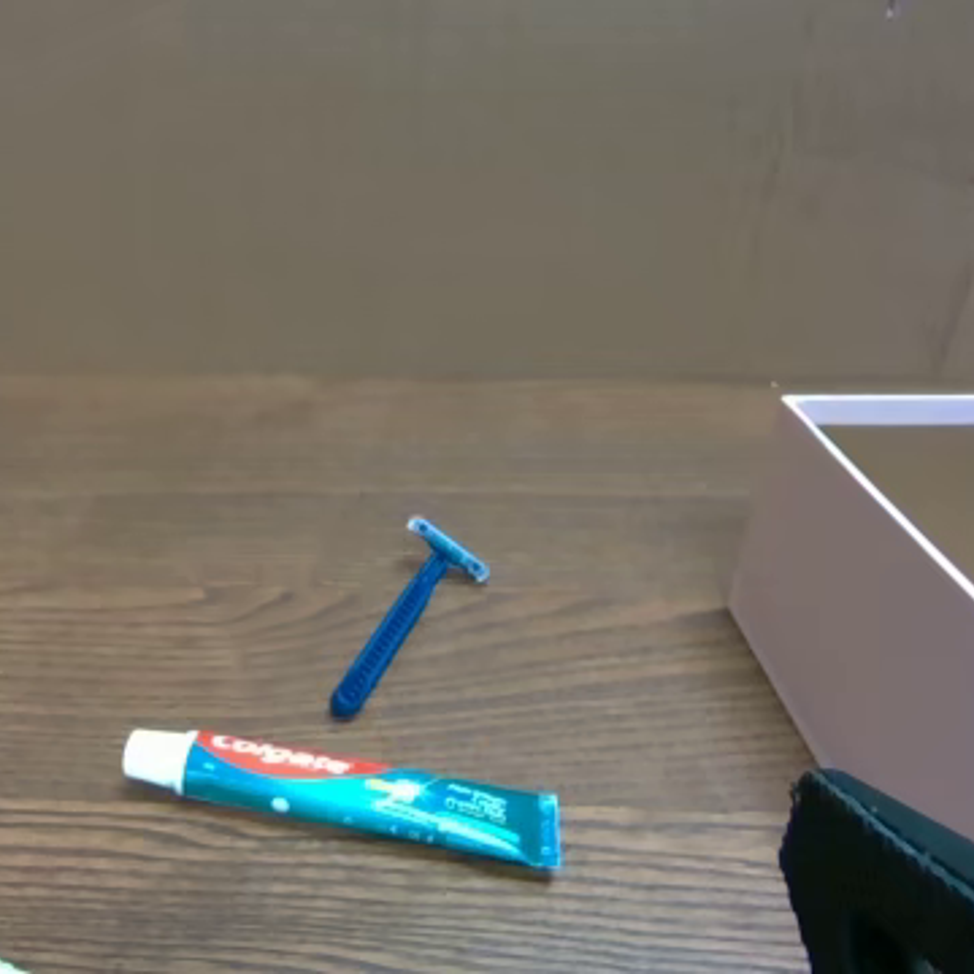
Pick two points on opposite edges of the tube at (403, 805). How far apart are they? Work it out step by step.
Real span ~ 14.3 cm
Opposite edges: (126, 755), (557, 833)
Span in pixels = sqrt((557 - 126)**2 + (833 - 755)**2) = 438 px
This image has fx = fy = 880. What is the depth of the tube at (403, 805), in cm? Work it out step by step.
Depth = focal length * real span / span in pixels = 880 * 14.3 / 438 = 28.7 cm
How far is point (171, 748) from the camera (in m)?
0.293
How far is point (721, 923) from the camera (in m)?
0.259
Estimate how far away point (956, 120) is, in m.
0.520
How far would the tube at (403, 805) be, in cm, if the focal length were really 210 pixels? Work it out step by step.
Depth = focal length * real span / span in pixels = 210 * 14.3 / 438 = 6.9 cm
